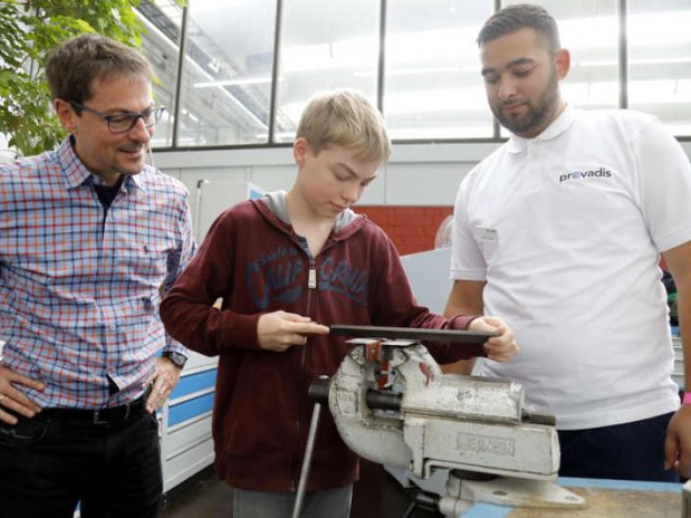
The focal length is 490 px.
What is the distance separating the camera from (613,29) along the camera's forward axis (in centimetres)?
479

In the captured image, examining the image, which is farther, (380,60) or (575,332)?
(380,60)

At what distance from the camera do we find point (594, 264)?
1038mm

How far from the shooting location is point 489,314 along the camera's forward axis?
3.85ft

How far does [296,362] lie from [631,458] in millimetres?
681

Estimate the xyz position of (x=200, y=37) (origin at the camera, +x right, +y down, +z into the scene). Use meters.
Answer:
(-1.73, -2.64, 5.79)

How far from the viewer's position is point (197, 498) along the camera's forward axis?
2594mm

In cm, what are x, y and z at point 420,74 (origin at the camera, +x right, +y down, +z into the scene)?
(77, -191, 510)

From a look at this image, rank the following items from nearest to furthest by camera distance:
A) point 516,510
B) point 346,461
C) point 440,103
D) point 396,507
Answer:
point 516,510
point 346,461
point 396,507
point 440,103

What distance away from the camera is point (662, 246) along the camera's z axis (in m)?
1.03

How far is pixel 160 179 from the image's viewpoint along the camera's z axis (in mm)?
1233

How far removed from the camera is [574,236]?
1.06 metres

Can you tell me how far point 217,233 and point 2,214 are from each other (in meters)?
0.45

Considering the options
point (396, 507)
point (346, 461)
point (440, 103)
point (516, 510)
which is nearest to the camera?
point (516, 510)

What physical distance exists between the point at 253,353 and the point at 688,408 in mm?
793

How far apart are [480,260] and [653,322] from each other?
0.40 m

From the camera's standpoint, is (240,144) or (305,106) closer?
(305,106)

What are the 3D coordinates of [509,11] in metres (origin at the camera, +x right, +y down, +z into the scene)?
(0.37, -0.56, 1.13)

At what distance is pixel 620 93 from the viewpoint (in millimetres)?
4710

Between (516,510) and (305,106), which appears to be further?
(305,106)

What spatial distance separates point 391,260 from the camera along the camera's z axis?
3.51ft

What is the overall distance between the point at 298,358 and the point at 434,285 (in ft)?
6.27

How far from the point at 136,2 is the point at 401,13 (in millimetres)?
4017
